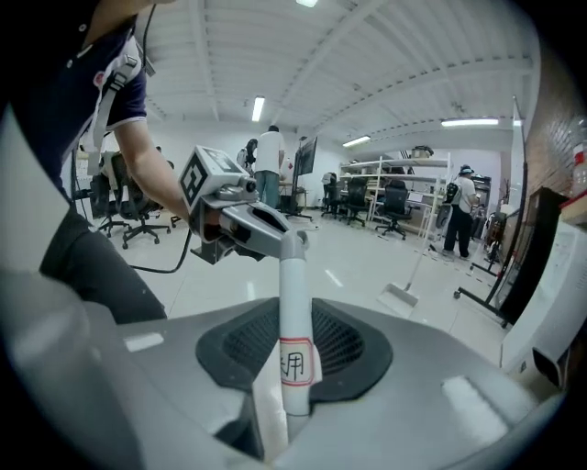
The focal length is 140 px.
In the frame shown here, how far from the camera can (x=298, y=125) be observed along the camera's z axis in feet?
13.13

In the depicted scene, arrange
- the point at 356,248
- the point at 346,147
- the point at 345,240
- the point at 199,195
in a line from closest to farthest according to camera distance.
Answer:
the point at 199,195
the point at 356,248
the point at 345,240
the point at 346,147

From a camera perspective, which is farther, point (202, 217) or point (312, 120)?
point (312, 120)

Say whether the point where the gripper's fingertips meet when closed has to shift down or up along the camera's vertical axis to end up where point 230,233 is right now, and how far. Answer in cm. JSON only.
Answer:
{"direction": "up", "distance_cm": 5.2}

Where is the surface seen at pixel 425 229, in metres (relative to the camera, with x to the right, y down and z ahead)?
(2.962, -0.068, 2.521)

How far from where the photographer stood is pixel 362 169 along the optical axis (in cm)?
453.7

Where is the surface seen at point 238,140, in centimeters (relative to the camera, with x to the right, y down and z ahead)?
(-176.3, -280.6, 359.1)

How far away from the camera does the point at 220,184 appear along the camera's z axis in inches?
6.24

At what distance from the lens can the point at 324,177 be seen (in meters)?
3.49

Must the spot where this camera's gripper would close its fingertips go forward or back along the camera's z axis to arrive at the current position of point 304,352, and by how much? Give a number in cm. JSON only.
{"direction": "back", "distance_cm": 2.5}

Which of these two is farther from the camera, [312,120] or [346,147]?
[346,147]

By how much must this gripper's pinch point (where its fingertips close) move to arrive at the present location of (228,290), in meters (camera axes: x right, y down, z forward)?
(-0.428, 0.316, 0.691)

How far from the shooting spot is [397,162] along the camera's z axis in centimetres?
307.5

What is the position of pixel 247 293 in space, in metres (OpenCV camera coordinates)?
(-0.309, 0.377, 0.796)

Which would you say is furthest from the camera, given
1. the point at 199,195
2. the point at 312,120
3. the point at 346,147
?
the point at 346,147

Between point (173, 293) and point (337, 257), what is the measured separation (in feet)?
4.66

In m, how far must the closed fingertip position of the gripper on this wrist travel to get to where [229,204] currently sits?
0.13

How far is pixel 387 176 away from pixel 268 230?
14.864 feet

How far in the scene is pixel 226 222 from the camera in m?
0.15

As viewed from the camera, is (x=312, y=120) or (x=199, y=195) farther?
(x=312, y=120)

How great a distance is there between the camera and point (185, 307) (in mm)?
587

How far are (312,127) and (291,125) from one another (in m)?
0.73

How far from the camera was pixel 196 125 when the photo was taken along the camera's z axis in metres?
2.98

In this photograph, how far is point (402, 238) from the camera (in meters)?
2.34

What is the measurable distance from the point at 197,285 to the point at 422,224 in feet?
12.52

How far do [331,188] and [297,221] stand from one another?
145.7 cm

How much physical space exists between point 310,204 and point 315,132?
8.377 ft
